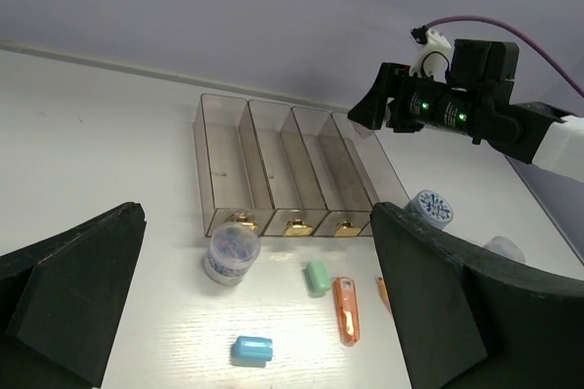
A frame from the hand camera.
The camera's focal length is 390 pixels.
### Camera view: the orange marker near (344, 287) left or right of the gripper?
Right

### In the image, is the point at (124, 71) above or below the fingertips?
Above

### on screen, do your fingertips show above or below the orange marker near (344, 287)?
Above

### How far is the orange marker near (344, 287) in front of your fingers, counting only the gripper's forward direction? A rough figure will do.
11 centimetres

